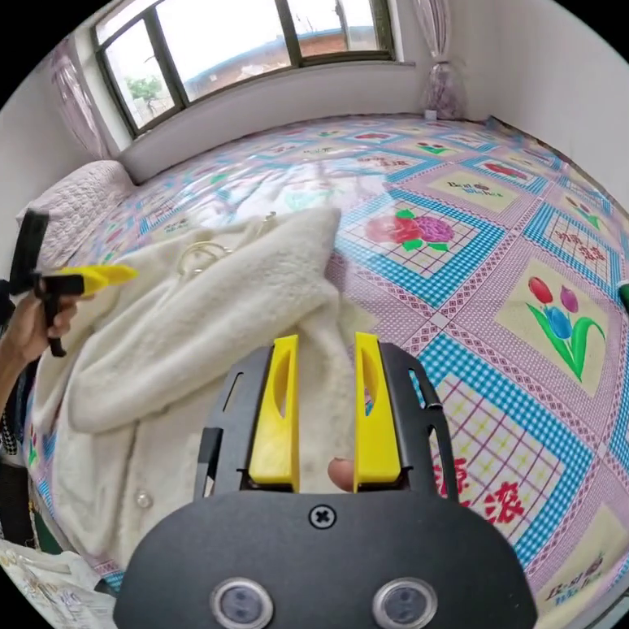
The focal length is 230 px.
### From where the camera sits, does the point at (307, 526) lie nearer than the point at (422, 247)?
Yes

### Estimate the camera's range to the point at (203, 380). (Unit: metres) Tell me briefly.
The camera is 0.23 meters from the point at (203, 380).

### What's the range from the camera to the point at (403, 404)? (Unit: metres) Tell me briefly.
I'd say 0.07 meters.

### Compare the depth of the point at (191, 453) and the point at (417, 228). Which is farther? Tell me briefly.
The point at (417, 228) lies farther out.

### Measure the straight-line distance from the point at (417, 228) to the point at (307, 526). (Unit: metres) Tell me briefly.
My estimate is 0.40 meters.

